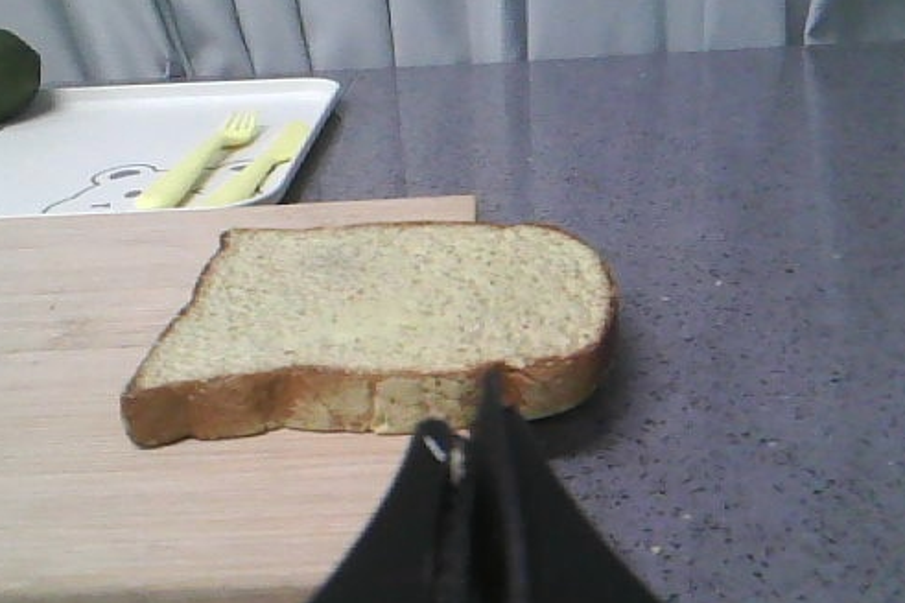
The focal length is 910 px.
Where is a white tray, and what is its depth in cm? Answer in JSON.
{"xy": [89, 146], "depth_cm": 58.6}
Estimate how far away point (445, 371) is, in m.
0.250
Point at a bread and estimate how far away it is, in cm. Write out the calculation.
Location: (364, 327)
Edge pixels: (157, 339), (613, 315)
Apparent span = sqrt((613 - 157)**2 + (339 - 315)**2) = 457 px
Actual span ~ 14.0 cm
Distance from the camera = focal length * actual span / apparent span = 910 * 14.0 / 457 = 27.9 cm
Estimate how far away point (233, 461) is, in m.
0.250
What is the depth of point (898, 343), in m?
0.315
